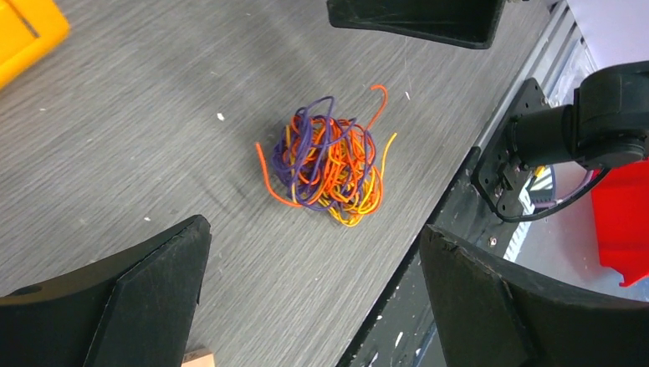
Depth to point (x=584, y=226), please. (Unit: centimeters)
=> 52.1 cm.
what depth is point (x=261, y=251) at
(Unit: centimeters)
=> 24.9 cm.
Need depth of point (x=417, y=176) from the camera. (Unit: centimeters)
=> 34.3 cm.
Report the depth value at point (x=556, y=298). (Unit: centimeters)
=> 6.7 cm.
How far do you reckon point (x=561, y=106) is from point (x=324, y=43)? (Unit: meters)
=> 0.270 m.
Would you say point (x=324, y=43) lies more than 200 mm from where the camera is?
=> Yes.
